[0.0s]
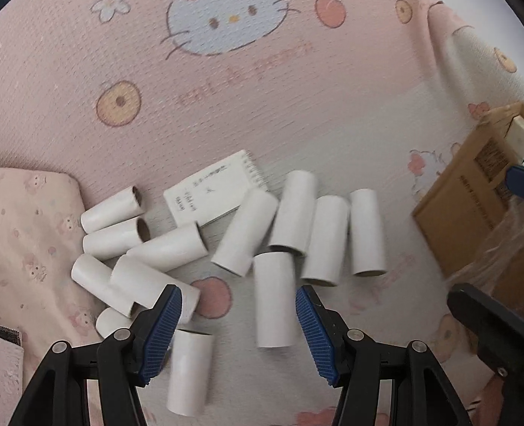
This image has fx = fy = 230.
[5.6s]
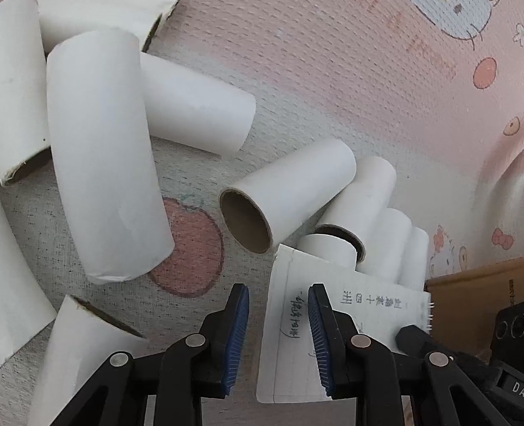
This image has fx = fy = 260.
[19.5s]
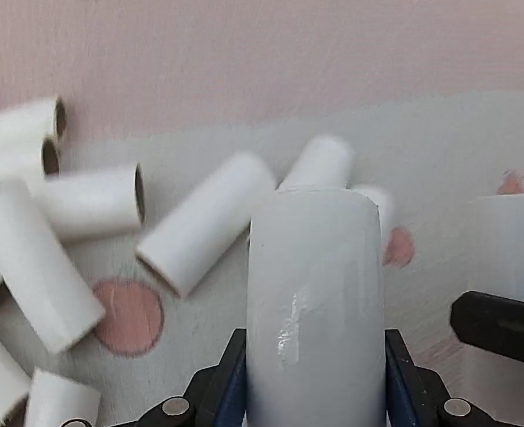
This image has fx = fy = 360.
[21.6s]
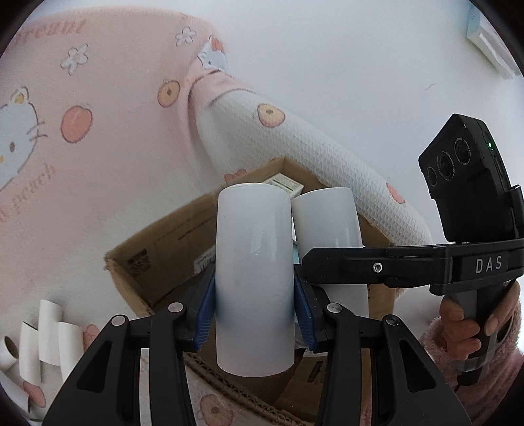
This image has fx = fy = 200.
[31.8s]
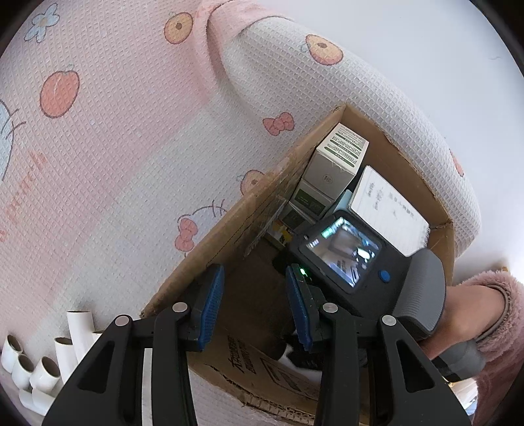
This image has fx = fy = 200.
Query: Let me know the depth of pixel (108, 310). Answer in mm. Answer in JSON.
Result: {"value_mm": 199}
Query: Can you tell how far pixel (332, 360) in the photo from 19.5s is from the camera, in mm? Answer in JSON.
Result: {"value_mm": 88}
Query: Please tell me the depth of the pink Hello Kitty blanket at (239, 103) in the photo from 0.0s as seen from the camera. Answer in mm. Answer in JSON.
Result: {"value_mm": 314}
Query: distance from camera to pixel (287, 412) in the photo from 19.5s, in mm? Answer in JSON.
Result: {"value_mm": 85}
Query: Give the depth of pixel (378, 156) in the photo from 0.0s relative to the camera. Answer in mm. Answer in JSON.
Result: {"value_mm": 342}
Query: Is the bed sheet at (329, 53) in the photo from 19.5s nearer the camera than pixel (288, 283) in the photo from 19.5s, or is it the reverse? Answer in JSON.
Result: {"value": "pixel (288, 283) in the photo from 19.5s"}
